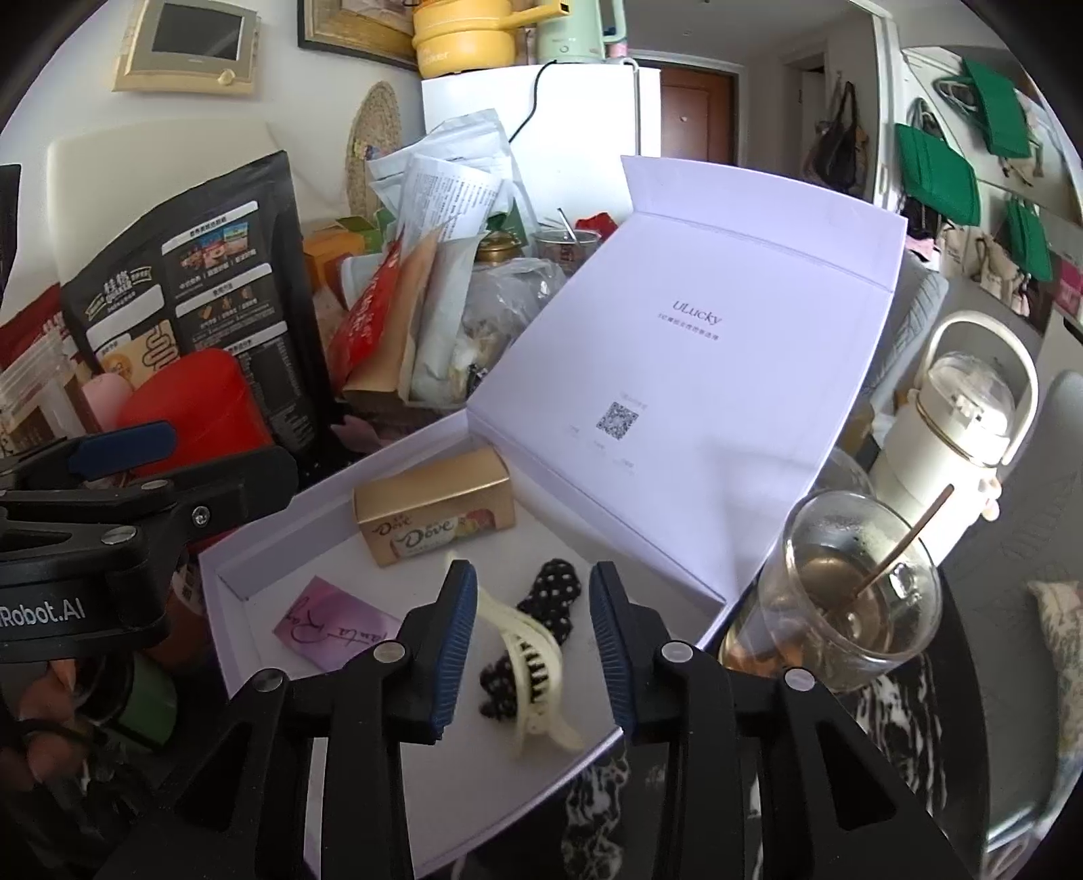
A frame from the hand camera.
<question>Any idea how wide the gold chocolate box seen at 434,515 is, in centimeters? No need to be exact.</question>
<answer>5</answer>
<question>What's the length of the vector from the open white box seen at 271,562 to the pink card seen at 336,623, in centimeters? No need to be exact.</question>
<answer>7</answer>
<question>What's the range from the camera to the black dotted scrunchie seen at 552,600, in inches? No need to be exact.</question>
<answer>9</answer>
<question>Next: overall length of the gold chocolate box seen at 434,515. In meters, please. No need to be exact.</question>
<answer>0.10</answer>
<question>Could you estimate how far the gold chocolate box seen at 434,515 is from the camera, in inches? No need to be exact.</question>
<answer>10</answer>
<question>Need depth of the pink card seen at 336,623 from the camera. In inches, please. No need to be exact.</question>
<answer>8</answer>
